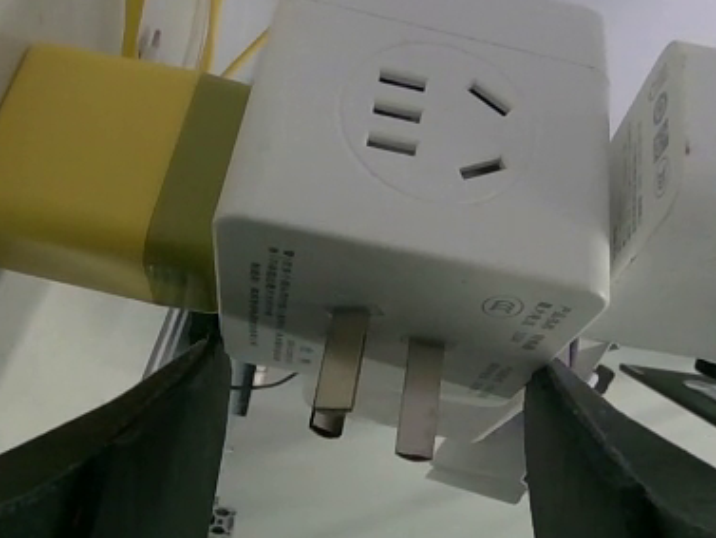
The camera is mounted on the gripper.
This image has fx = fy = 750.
1. If you measured straight from the yellow plug at (86, 192) to the white adapter cube at (428, 192) with a ruler, what would you get in millimetres? Number only.
53
2. So how far is point (428, 316) from point (699, 158) in millimetres? Number only.
45
3. Guess how far the yellow plug at (86, 192) is from the lens. Give it in millimetres. Number only.
116
4. I need the actual distance from point (528, 149) to point (143, 455), not the on-screen one. Give it in millimetres. Number only.
68
5. How far is it from point (618, 253) over to point (293, 297) in millimetres? Number only.
51
6. From this vantage point, how far off is the white adapter cube at (428, 192) in millimetres? Number only.
102
7. Please tell me the depth of point (143, 455) as seen from the camera. Give it in millimetres. Number only.
97
8. What's the distance to point (699, 158) from the camera position in millimetres? Number only.
98
